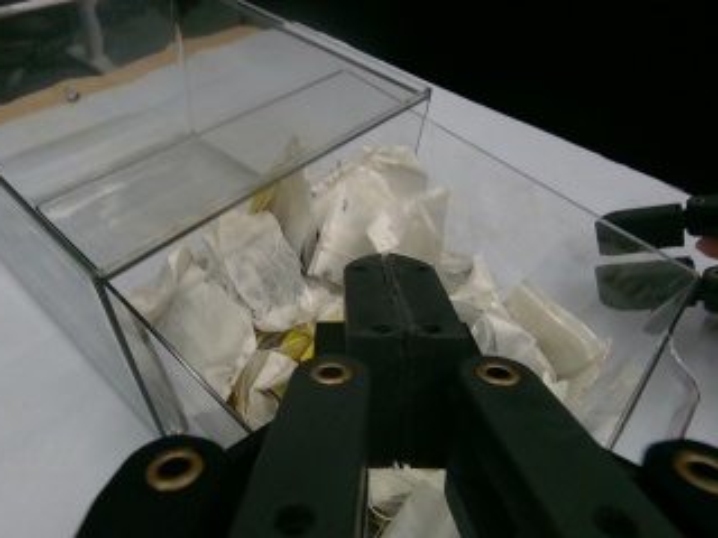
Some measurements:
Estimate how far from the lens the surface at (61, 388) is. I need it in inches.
around 8.5 inches
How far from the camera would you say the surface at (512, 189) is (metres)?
around 0.199 metres
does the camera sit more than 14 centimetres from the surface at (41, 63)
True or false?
true
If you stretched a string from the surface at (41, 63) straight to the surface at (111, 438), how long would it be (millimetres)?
around 199 millimetres
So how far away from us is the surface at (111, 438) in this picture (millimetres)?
around 204 millimetres
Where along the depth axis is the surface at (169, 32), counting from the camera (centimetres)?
around 29.9 centimetres
